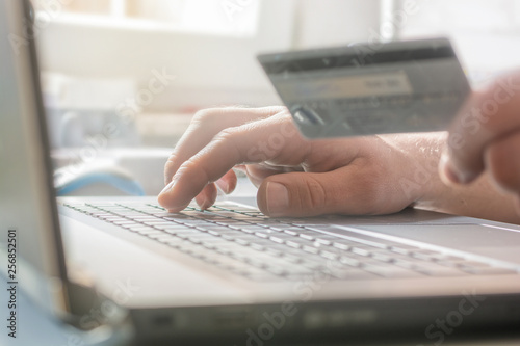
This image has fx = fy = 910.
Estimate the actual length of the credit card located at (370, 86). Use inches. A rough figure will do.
~3 in
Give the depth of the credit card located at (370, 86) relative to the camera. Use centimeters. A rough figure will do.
~39 cm
